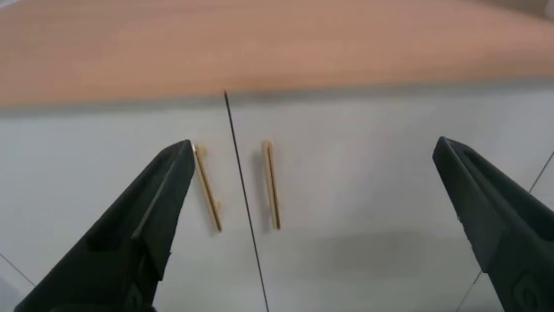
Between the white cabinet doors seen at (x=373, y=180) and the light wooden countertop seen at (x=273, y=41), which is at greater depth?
white cabinet doors
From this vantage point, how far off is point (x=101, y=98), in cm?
32.3
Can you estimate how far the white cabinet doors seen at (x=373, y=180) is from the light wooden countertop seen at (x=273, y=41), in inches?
8.4
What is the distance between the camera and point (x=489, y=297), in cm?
65.1
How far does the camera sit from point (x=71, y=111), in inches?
13.3
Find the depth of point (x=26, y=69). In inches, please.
13.0
